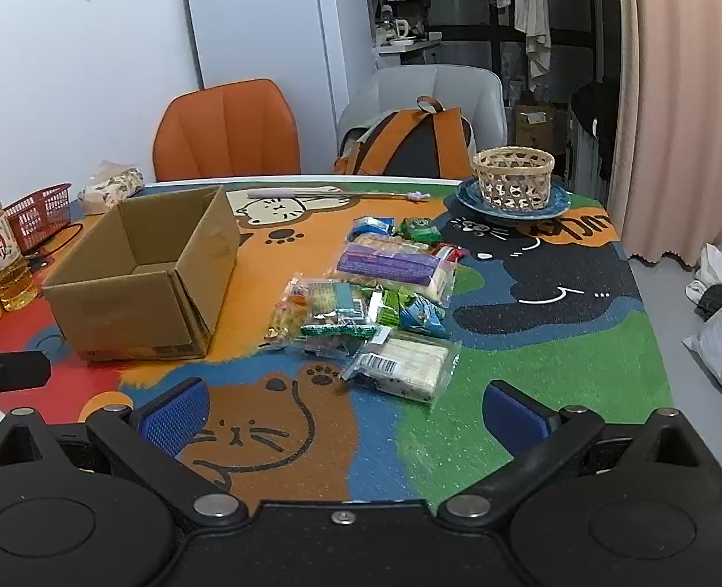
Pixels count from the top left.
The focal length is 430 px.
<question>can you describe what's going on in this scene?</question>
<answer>a table with a colourful cartoon animal design has a pile of packaged snacks in the middle, with an open box on the left and a small basket at the far right. there are chairs behind it and a pinkish curtain on the right. part of a black gripper shows along the bottom.</answer>
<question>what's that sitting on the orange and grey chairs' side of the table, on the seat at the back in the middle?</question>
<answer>it's an orange and black backpack resting on the grey chair.</answer>
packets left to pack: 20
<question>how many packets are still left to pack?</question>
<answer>there are 20 packets left to pack.</answer>
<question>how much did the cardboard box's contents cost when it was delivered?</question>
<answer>i can't tell what anything that came in the box cost just from a photo.</answer>
<question>Find the distance between the blue plate at x=561, y=203 and the camera. Give it in mm. Tell me briefly.</question>
<answer>Looks like 533 mm.</answer>
<question>Estimate the real-world distance between the point at x=513, y=177 and the point at x=377, y=363. Give it in mm. Tell me briefly.</question>
<answer>324 mm or so.</answer>
